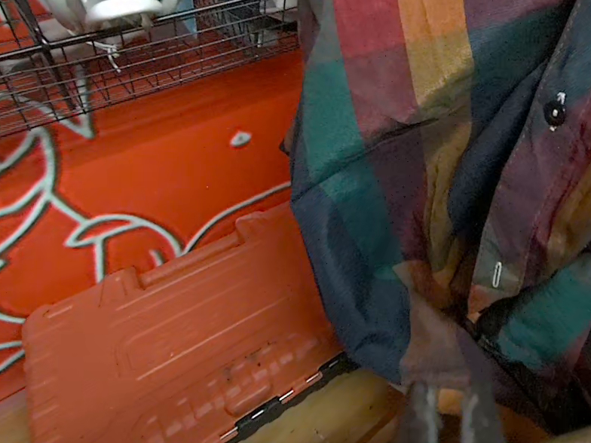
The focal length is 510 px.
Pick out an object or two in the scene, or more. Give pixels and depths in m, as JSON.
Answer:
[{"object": "orange case", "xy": [162, 369], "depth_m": 0.470}]

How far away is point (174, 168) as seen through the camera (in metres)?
0.550

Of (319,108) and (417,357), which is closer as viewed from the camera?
(319,108)

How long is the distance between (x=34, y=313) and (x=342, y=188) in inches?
13.33

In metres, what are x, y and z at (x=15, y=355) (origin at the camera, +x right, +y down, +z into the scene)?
(-0.229, 0.101, 0.573)

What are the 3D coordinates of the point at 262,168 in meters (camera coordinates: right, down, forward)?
(-0.031, -0.057, 0.592)

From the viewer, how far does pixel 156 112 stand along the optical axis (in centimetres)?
51.6

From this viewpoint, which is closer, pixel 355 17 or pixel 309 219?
pixel 355 17

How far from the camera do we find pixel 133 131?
51.6 cm

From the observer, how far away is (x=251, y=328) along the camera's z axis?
47.7cm

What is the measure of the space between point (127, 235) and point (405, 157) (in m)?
0.324

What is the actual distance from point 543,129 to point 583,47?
45 mm

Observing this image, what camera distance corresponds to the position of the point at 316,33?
0.279m

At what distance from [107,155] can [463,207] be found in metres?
0.337

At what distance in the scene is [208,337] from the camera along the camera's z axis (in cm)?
48.1

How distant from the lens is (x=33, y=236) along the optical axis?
526mm

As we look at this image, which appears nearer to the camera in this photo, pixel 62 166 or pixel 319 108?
pixel 319 108

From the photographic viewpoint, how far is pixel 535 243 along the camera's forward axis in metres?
0.252
